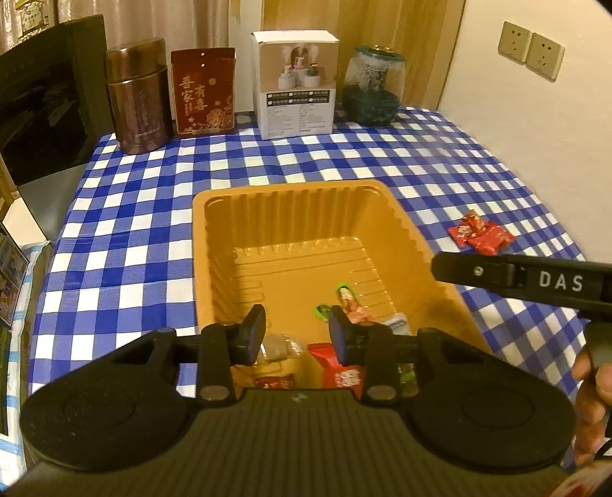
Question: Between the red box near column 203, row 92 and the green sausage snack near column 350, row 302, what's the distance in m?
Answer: 0.409 m

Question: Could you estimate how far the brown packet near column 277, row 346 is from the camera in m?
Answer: 0.231 m

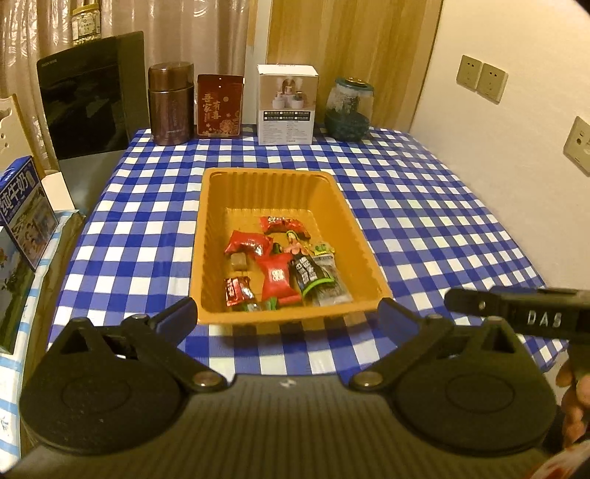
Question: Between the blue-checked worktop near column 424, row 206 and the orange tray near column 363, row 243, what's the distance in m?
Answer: 0.276 m

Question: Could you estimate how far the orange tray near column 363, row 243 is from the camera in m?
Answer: 0.349 m

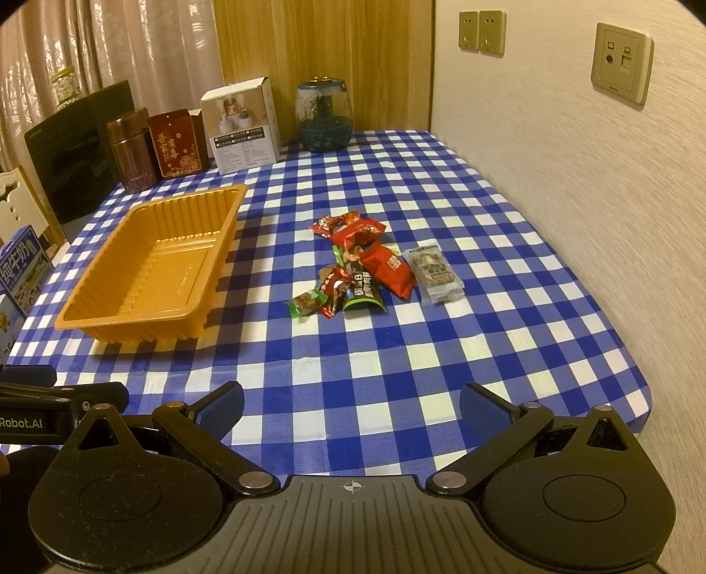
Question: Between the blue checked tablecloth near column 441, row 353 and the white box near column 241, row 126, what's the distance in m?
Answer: 0.593 m

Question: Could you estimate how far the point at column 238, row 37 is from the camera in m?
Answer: 0.536 m

